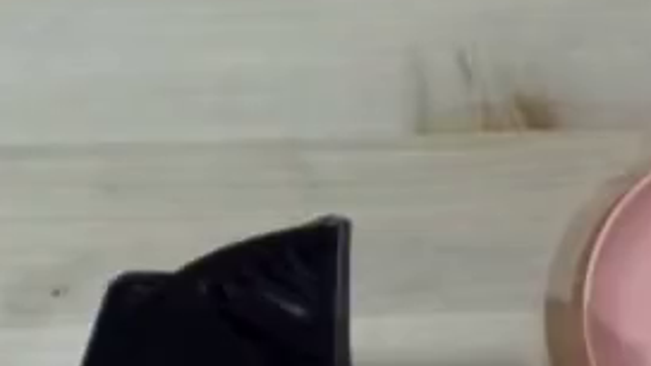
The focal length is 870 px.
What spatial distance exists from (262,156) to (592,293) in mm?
175

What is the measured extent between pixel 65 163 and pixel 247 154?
0.297 feet

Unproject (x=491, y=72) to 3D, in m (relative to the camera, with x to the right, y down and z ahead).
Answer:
(0.087, -0.057, 0.451)

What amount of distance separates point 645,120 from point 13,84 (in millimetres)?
324

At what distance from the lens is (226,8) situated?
1.509 feet

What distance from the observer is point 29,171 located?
437 mm

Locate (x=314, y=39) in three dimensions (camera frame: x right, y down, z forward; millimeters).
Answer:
(-5, -75, 455)

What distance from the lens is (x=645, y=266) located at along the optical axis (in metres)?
0.42

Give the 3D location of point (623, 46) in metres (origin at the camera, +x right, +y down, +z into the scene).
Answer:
(0.157, -0.072, 0.455)

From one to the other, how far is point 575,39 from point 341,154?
13.9 cm

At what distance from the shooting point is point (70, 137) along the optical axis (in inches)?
17.40

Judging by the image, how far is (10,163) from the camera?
438 mm

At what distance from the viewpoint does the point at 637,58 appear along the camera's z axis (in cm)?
45.3

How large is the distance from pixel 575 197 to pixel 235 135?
6.85 inches

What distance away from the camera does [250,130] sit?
44.3 centimetres

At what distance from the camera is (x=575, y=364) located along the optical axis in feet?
1.36

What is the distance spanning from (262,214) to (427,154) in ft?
0.29

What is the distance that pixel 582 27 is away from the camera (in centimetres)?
45.8
